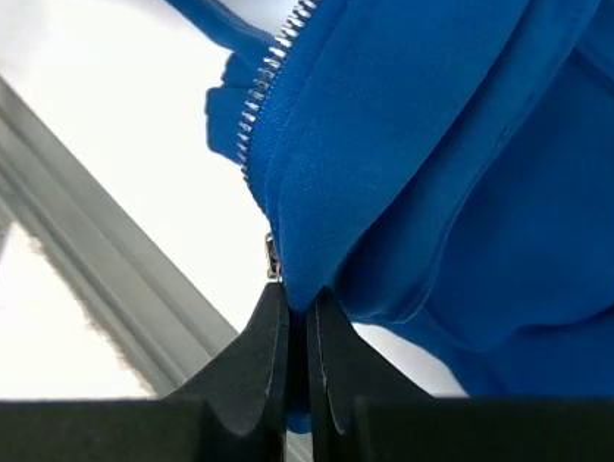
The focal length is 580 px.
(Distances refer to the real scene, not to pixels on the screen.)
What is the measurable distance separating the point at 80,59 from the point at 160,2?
9.2cm

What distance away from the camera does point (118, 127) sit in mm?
408

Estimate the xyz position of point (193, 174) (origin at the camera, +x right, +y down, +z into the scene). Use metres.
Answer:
(-0.073, -0.036, 0.369)

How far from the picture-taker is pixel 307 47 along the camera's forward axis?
12.2 cm

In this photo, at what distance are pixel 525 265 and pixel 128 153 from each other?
0.916ft

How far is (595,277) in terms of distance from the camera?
0.225 m

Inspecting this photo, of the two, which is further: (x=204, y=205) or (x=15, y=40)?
(x=15, y=40)

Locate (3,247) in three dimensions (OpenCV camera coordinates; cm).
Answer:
(-26.0, 1.4, 49.3)

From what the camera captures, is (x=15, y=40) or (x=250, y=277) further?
(x=15, y=40)

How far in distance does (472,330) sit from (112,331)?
0.274 m

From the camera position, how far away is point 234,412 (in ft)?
0.240

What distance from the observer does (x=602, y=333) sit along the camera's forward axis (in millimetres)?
225

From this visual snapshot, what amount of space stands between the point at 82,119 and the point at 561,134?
33.9cm

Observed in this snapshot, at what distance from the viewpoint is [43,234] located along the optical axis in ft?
1.525

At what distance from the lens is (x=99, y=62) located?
0.416 meters

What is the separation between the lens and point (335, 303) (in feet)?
0.413

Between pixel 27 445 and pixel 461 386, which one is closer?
pixel 27 445

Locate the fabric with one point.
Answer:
[535,118]
